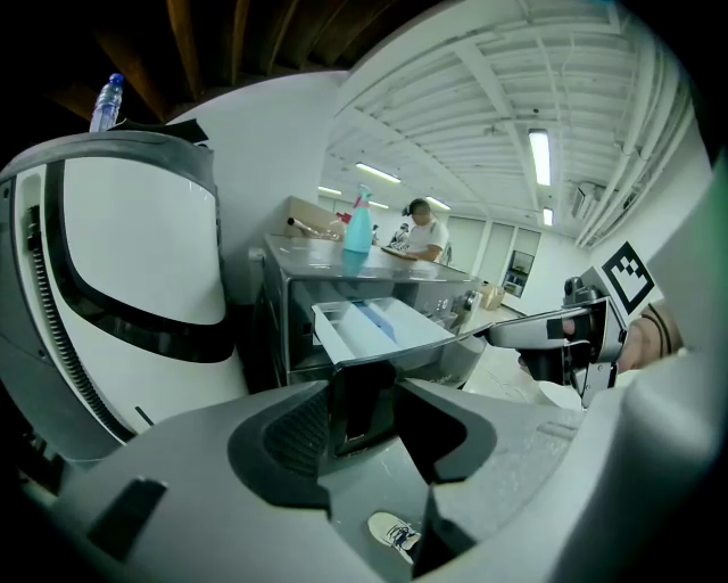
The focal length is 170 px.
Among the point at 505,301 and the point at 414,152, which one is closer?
the point at 414,152

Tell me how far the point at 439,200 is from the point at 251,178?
5.215 meters

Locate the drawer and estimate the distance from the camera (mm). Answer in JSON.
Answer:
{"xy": [371, 328], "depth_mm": 201}

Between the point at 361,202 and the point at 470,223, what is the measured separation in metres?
6.115

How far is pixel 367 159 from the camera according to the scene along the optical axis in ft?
10.873

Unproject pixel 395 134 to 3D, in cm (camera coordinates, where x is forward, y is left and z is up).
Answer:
(218.4, -52.7, 253.2)

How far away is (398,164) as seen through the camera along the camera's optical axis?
3241 millimetres

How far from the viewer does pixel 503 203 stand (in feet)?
11.024

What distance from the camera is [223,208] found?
1.040 metres

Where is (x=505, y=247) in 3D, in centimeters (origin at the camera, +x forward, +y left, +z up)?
(444.2, -454.2, 138.0)

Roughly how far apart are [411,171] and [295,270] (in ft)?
14.447

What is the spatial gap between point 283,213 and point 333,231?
0.684 metres

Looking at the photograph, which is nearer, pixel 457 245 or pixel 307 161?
pixel 307 161

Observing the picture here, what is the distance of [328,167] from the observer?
4.069m

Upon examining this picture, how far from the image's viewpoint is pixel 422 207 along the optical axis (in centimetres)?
153.8

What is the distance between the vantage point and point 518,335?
125mm

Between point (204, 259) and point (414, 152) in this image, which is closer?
point (204, 259)

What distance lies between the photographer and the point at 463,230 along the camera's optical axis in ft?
16.894
